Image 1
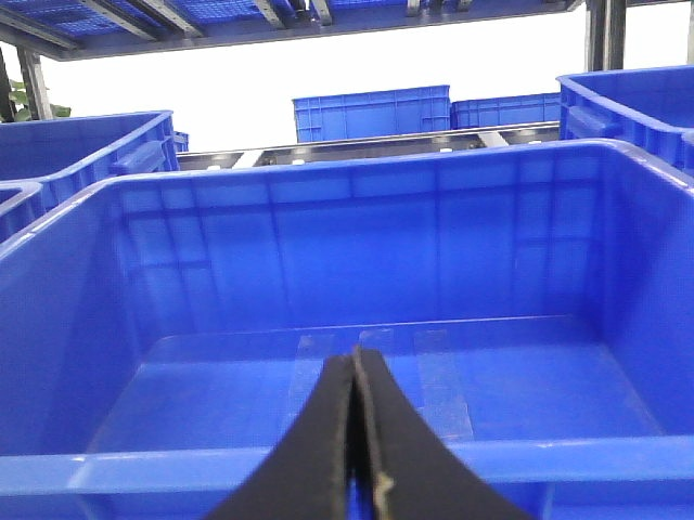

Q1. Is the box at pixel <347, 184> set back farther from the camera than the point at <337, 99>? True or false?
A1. False

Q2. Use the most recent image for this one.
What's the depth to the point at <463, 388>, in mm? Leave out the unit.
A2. 417

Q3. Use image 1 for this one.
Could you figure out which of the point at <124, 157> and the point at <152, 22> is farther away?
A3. point at <152, 22>

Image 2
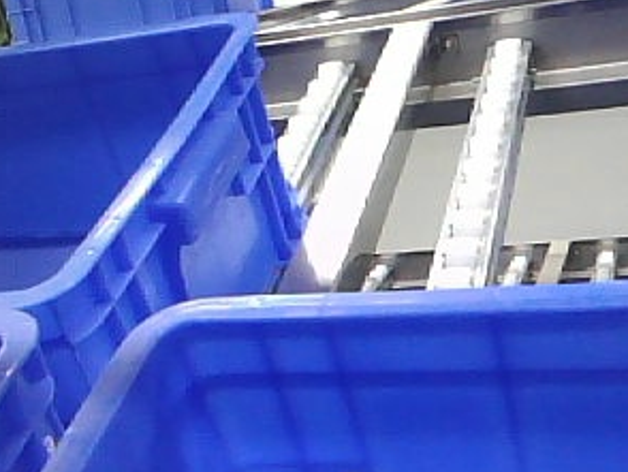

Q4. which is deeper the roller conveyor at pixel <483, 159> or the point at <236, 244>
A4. roller conveyor at pixel <483, 159>

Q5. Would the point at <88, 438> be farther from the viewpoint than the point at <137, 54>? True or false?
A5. False

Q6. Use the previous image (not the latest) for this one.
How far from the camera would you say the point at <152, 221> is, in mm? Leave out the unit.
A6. 464

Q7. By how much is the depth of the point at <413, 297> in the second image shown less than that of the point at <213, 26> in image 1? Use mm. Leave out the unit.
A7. 1614

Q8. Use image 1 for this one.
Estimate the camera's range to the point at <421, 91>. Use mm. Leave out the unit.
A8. 1443

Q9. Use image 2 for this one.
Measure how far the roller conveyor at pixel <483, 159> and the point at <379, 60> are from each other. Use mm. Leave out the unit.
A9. 267

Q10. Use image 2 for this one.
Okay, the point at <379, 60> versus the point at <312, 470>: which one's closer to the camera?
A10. point at <312, 470>

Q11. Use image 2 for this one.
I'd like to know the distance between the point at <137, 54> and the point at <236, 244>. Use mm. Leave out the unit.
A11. 176

